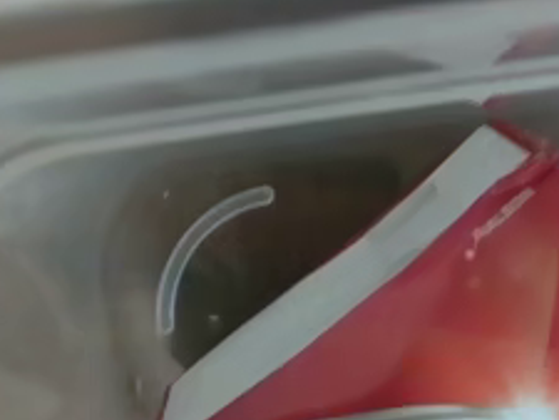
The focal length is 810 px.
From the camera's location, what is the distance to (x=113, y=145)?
14.0cm

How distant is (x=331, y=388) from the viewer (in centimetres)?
10.0

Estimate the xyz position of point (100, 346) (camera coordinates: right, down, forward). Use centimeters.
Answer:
(-3.1, 2.4, 14.3)

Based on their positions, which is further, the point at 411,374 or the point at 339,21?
the point at 339,21

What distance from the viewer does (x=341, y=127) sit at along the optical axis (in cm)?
14.0

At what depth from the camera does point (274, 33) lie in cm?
13.9

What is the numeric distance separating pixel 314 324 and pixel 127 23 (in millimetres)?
65

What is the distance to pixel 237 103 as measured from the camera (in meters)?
0.140

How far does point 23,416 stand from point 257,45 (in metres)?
0.077

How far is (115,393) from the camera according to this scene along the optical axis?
0.471 ft

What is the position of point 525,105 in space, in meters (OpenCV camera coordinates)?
(0.042, -0.018, 0.139)

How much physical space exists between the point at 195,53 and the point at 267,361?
0.059 meters

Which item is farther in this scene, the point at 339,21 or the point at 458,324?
the point at 339,21

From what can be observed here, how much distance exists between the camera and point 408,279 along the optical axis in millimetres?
100

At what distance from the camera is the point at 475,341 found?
0.097 m

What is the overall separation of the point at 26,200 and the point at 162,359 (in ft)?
0.118

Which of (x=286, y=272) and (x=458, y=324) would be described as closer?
(x=458, y=324)

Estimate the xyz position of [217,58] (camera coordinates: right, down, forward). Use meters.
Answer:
(-0.010, -0.025, 0.139)

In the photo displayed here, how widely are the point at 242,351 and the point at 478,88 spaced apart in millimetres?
64

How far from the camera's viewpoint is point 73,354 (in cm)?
14.3
